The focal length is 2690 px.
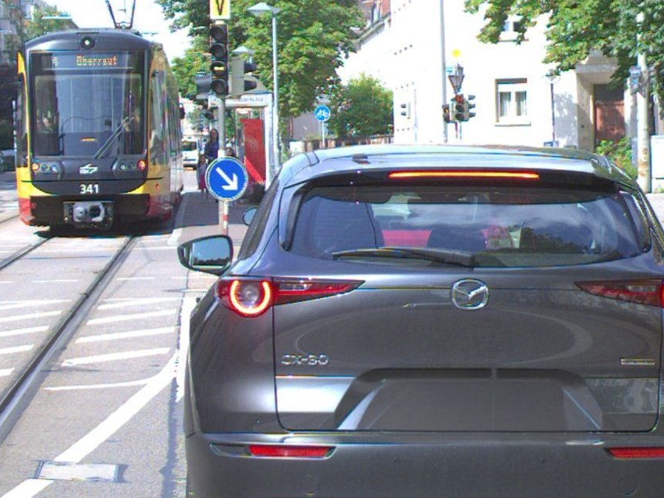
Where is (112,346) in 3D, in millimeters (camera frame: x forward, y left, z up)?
(19942, 1623, -715)

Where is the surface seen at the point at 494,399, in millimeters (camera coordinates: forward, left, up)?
(8259, -499, -461)

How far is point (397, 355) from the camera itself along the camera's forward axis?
26.7 ft

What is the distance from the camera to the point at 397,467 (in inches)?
319

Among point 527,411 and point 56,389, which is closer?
point 527,411

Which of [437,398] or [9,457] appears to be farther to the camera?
[9,457]

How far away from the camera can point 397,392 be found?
8150mm

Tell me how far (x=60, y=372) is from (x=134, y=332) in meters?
3.95

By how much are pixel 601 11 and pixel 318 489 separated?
68603 mm

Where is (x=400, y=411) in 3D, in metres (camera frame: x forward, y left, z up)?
(7.90, -0.20, -0.47)

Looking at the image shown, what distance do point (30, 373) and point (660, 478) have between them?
1026cm

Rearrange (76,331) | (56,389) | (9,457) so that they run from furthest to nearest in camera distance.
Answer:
(76,331), (56,389), (9,457)

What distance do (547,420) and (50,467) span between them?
16.2ft

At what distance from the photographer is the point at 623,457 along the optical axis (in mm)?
8008

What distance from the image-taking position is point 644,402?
8218mm

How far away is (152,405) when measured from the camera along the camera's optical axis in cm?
1571

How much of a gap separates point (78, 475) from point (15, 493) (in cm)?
84

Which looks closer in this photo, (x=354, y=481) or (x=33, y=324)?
(x=354, y=481)

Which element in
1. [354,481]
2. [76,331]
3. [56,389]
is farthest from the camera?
[76,331]

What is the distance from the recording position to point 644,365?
324 inches

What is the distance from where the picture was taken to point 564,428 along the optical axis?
8185 mm

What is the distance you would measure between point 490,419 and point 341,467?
1.62ft

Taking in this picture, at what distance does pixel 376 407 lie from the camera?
323 inches
